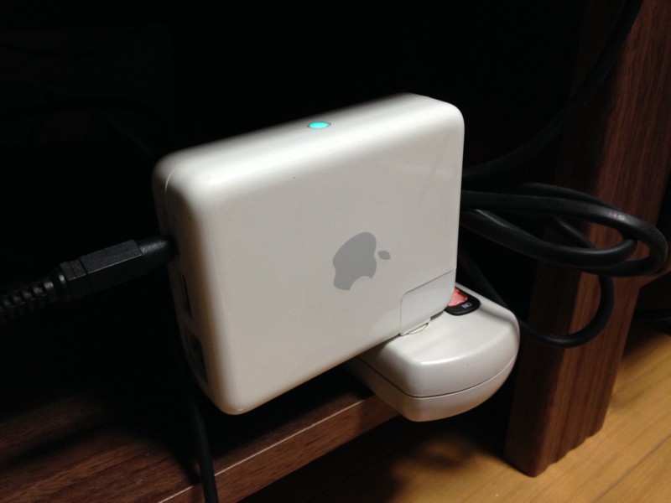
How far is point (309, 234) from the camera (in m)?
0.180
